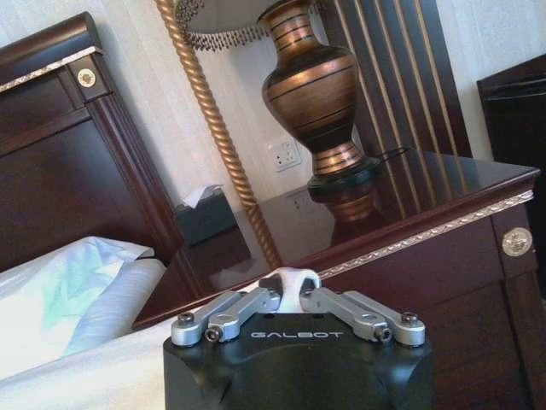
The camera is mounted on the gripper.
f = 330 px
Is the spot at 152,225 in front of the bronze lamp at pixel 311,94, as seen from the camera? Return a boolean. false
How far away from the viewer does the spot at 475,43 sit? 38.1 inches
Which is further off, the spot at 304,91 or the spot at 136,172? the spot at 136,172
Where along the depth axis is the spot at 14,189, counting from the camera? 33.3 inches
